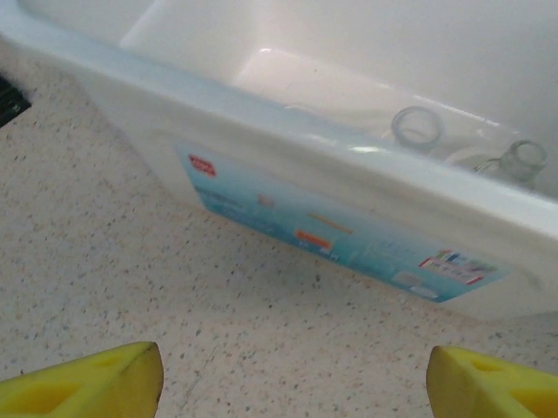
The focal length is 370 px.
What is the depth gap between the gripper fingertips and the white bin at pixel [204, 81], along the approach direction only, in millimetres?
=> Approximately 74 mm
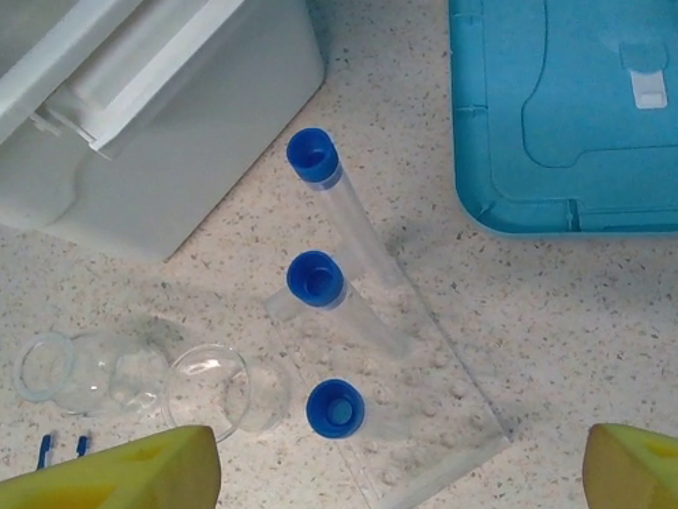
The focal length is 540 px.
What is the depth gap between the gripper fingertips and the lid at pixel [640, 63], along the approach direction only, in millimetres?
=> Approximately 288 mm
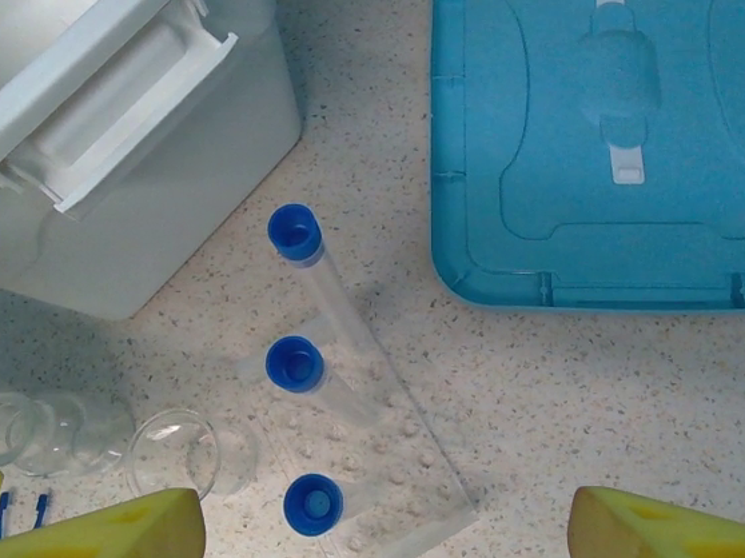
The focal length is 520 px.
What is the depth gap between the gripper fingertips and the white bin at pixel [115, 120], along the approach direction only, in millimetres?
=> Approximately 154 mm
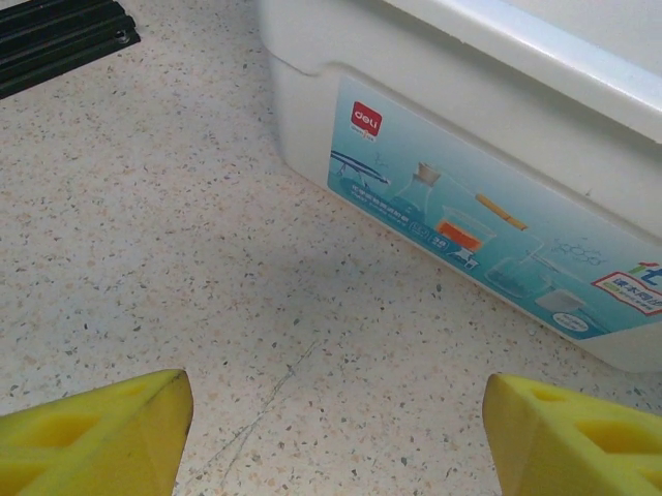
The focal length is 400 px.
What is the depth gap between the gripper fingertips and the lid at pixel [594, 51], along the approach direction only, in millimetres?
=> Approximately 56 mm
